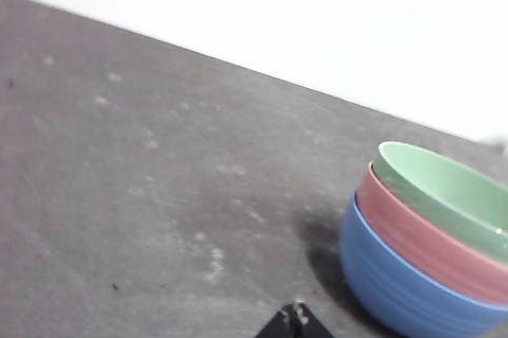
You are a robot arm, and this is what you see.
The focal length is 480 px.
- is the green bowl at (472, 203) on the gripper's right side
Format: JSON
- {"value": true}
- is the red bowl at (435, 250) on the gripper's right side
Format: JSON
- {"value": true}
- Along the tool's pointing axis, how far past the tip is the red bowl at (435, 250) (centimeters)? Round it. Format: JSON
- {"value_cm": 15}
